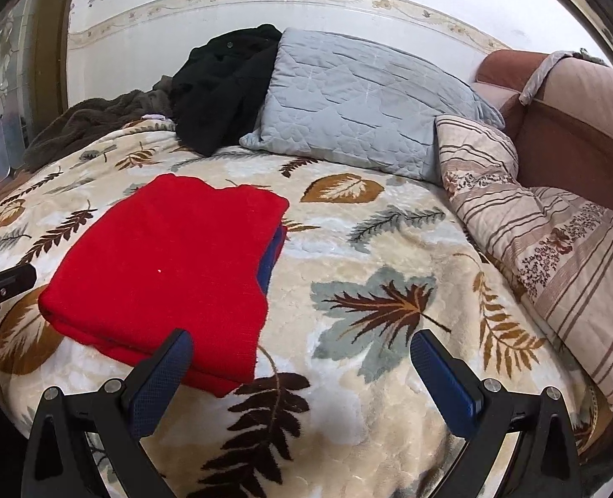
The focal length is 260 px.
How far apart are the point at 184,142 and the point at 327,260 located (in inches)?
21.54

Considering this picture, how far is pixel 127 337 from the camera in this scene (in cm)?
12.9

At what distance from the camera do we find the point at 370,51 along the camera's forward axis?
49.0 centimetres

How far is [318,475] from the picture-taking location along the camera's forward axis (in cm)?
12.2

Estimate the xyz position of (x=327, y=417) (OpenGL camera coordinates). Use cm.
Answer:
(1.6, -11.8, -15.4)

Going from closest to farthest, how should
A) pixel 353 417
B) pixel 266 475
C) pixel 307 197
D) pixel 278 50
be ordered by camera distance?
pixel 266 475, pixel 353 417, pixel 307 197, pixel 278 50

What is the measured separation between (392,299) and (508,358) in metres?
0.151

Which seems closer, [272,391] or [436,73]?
[272,391]

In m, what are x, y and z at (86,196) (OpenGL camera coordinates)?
(-0.389, 0.096, -0.330)

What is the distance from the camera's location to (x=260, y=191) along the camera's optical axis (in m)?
0.303

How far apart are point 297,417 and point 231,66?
78.8cm

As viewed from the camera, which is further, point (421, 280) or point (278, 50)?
point (278, 50)

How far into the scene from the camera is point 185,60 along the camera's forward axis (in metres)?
0.707

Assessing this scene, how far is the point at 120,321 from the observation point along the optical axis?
0.132m

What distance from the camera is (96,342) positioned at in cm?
13.9

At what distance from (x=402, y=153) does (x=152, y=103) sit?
2.448ft

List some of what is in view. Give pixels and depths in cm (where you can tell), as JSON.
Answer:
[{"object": "striped pillow", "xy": [548, 253]}, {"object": "red garment", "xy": [169, 270], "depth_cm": 17.5}]

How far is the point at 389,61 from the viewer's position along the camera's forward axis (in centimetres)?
49.5
